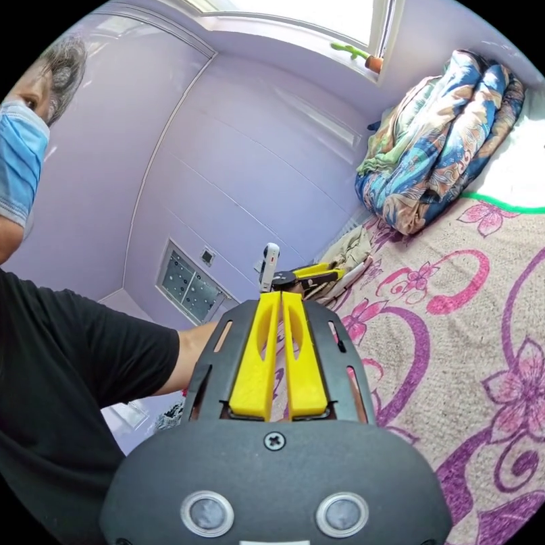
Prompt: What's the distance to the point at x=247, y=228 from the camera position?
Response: 158 cm

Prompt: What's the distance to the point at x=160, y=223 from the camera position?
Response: 189 cm

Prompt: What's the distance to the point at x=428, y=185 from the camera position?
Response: 25 cm

